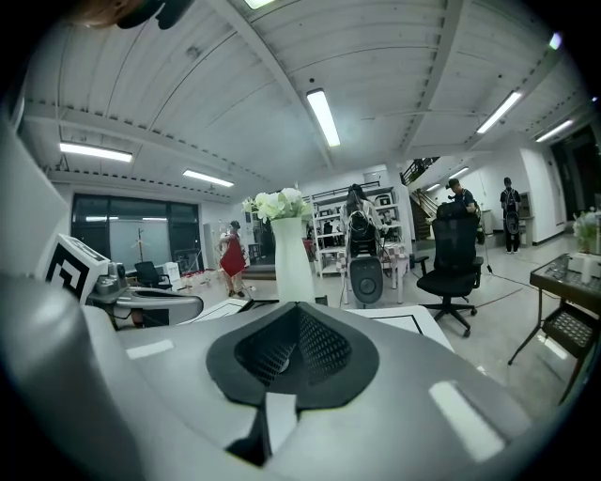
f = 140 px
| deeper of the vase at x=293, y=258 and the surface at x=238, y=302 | the surface at x=238, y=302 |
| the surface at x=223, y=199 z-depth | 4.53m |
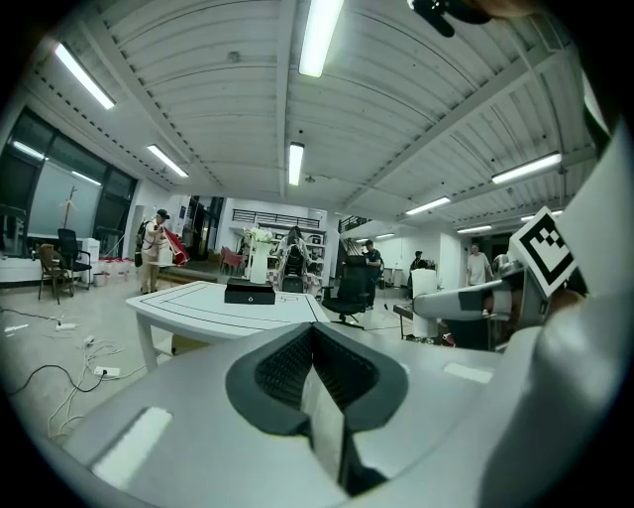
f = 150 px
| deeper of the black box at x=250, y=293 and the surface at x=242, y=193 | the surface at x=242, y=193 |
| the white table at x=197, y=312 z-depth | 0.45m |
